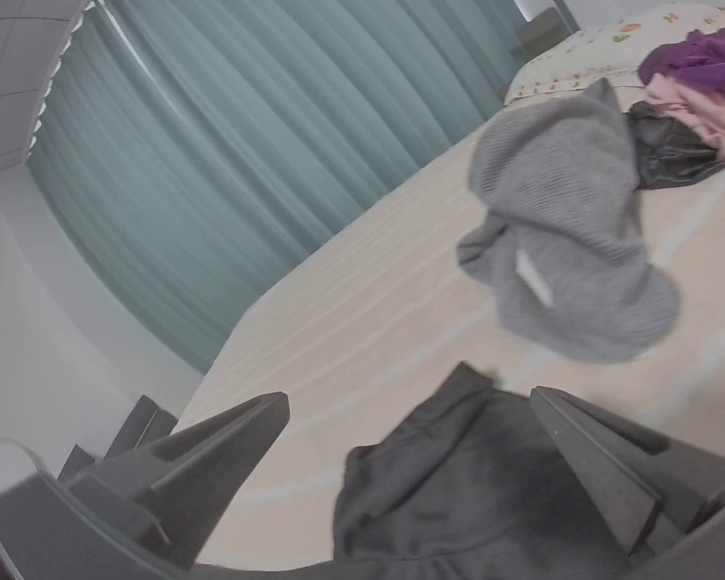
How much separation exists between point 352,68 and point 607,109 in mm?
1249

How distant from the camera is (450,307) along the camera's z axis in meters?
0.263

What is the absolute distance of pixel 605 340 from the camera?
0.341 feet

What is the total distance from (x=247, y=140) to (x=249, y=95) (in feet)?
0.749

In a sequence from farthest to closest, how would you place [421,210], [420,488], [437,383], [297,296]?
1. [297,296]
2. [421,210]
3. [437,383]
4. [420,488]

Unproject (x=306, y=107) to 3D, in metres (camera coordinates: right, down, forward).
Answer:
(-0.296, -0.860, 1.106)

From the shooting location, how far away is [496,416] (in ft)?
0.449

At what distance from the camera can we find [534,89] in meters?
0.593

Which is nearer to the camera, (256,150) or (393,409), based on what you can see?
(393,409)

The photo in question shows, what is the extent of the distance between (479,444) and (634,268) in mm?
126

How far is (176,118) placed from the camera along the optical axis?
3.762 ft

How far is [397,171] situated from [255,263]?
3.219ft

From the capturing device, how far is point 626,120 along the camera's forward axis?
0.155 meters

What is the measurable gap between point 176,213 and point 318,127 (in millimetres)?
1029

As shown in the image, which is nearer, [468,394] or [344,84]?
[468,394]

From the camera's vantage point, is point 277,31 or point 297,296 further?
point 277,31

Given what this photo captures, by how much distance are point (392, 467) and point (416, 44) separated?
1.474 meters

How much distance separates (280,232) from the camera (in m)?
1.450

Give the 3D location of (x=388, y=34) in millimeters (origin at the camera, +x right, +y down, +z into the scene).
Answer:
(76, -1170, 899)

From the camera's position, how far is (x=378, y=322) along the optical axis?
1.131ft

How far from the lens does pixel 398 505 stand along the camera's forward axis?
0.466ft

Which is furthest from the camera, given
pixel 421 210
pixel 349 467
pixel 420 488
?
pixel 421 210

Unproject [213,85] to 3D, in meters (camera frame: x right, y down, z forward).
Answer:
(-0.804, -1.003, 1.056)
